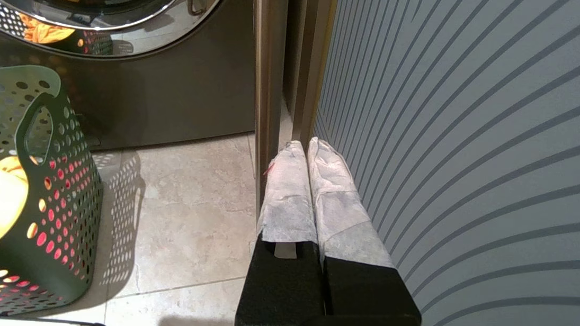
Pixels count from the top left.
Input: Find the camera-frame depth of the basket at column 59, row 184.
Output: 556 mm
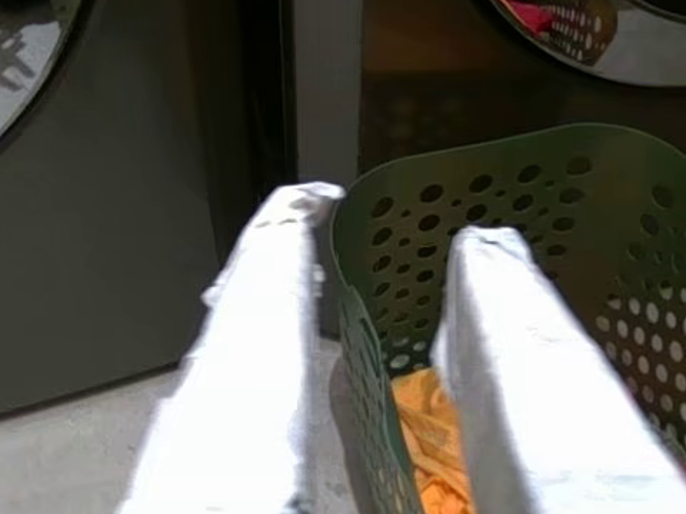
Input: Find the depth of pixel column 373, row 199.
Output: 681 mm
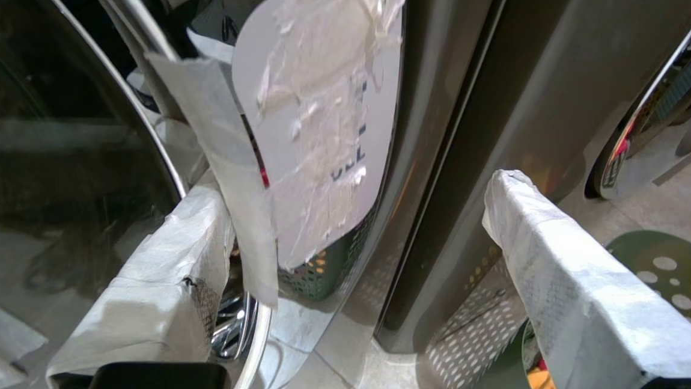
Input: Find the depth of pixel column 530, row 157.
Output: 267 mm
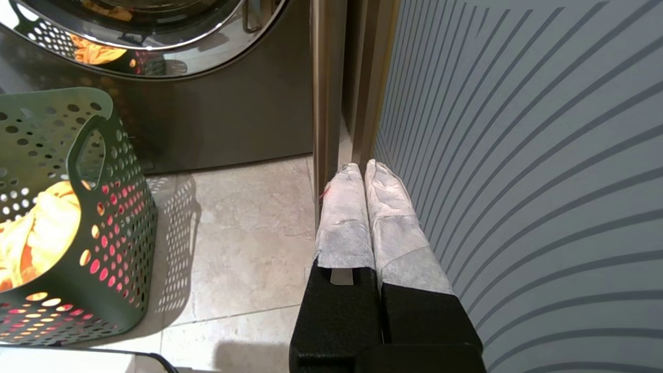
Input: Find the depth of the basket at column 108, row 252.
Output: 549 mm
